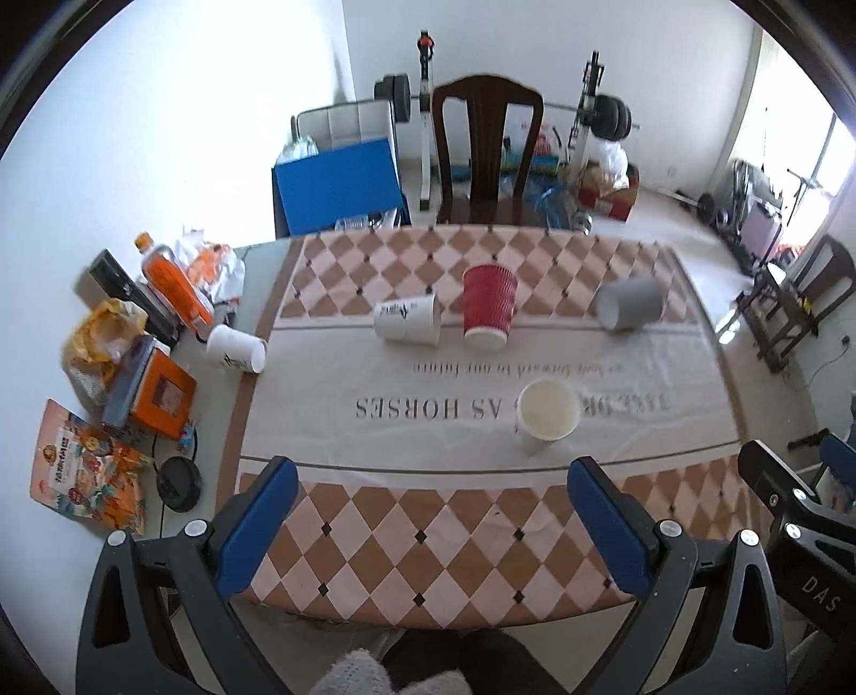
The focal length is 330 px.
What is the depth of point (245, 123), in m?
0.693
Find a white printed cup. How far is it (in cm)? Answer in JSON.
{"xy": [408, 320], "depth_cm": 45.7}
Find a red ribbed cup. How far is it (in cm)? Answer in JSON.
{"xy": [488, 306], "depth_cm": 45.1}
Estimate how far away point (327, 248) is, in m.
0.629
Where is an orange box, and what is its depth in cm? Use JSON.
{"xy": [161, 395], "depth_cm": 38.7}
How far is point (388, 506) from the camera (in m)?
0.385
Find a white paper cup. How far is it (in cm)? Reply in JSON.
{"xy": [547, 415], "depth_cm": 35.7}
